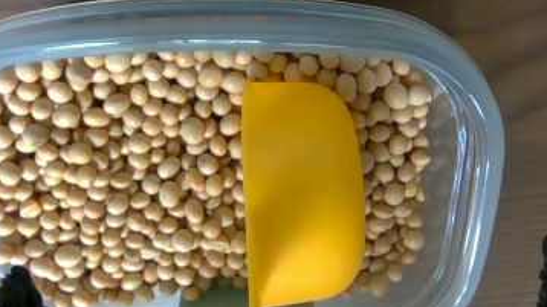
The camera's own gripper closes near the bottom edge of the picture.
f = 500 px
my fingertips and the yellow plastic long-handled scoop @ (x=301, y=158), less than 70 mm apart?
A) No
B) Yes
B
